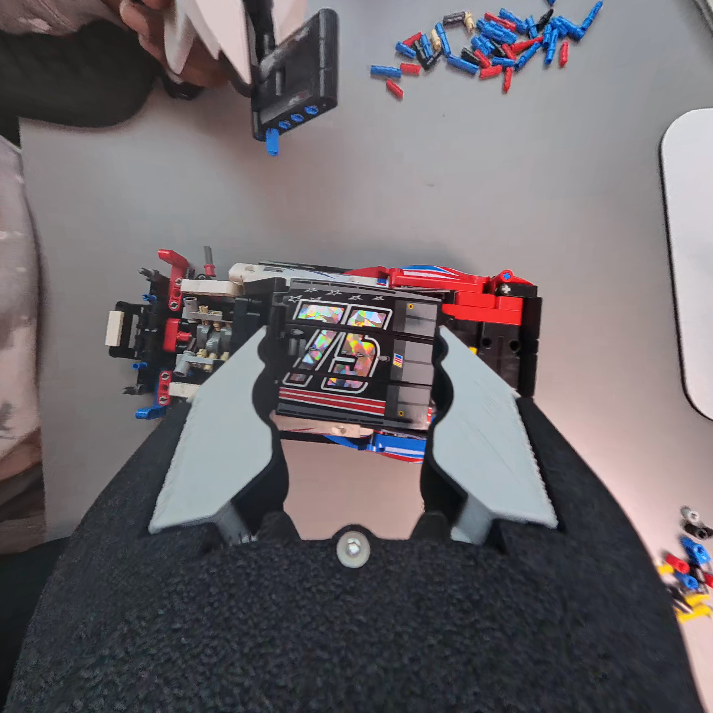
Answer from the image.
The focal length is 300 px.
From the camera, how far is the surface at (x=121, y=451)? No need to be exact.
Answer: Around 9 in.
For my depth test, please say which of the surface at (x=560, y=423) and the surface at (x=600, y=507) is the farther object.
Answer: The surface at (x=560, y=423).
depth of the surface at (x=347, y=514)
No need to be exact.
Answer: Around 9 in.
